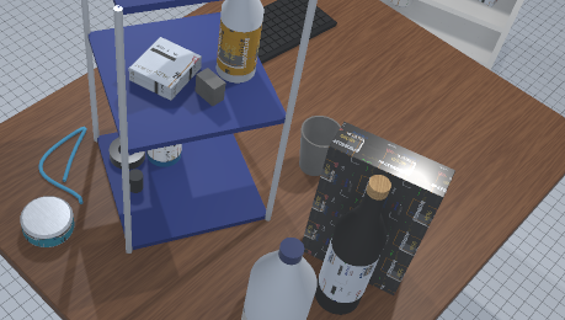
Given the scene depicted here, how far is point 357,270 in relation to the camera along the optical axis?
111.3cm

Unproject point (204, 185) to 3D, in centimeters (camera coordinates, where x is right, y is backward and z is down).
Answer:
(-13.8, -133.5, 4.5)

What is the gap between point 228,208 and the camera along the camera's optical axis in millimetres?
1310

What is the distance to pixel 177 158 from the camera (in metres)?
1.351

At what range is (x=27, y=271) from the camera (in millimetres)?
1192

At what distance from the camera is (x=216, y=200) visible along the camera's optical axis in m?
1.318

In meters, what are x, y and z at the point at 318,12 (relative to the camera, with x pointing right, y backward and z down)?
(0.078, -1.666, -0.324)

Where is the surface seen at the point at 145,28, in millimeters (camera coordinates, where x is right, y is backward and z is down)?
(-219, -1201, -211)

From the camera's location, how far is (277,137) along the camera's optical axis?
1443 mm

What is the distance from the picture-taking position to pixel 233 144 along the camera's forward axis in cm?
140.3

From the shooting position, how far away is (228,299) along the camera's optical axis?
47.64 inches

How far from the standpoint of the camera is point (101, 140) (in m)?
1.367
